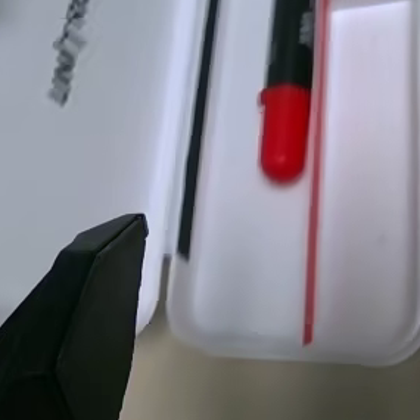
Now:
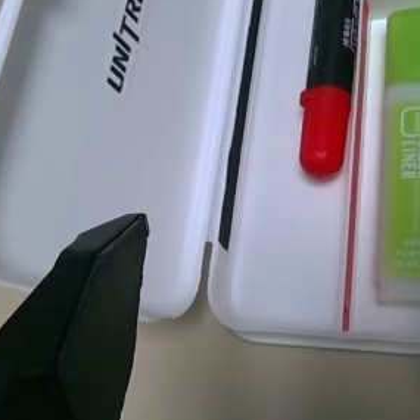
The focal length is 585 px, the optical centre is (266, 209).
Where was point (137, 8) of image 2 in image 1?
[81, 12]
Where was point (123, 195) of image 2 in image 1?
[76, 210]
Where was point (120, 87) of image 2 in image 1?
[64, 100]
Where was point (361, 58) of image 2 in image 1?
[321, 53]
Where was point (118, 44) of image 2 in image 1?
[60, 54]
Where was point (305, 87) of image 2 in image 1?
[264, 86]
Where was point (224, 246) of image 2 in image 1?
[184, 259]
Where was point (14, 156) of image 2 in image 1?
out of view
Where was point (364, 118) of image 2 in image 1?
[326, 117]
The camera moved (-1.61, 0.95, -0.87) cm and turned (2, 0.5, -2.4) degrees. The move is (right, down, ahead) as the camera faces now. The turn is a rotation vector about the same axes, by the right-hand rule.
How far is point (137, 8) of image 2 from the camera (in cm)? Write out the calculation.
Same point in image 1: (81, 12)
Lens distortion: small
Corrected for the turn = (81, 12) rotated by (-2, -0.5, 2.4) degrees = (85, 26)
Shift in x = 85 - 137 = -52 px
Pixels from centre = 85 - 266 = -181 px
Depth = (focal length * move right - pixels from centre * move ahead) / shift = (585 * (-1.61) - (-181) * (-0.87)) / (-52) = (-941.85 - 157.47) / (-52) = -1099.32 / (-52) = 21.1 cm
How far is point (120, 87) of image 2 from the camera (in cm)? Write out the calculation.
Same point in image 1: (64, 100)
Lens distortion: small
Corrected for the turn = (64, 100) rotated by (-2, -0.5, 2.4) degrees = (64, 112)
Shift in x = 64 - 120 = -56 px
Pixels from centre = 64 - 266 = -202 px
Depth = (focal length * move right - pixels from centre * move ahead) / shift = (585 * (-1.61) - (-202) * (-0.87)) / (-56) = (-941.85 - 175.74) / (-56) = -1117.59 / (-56) = 20.0 cm
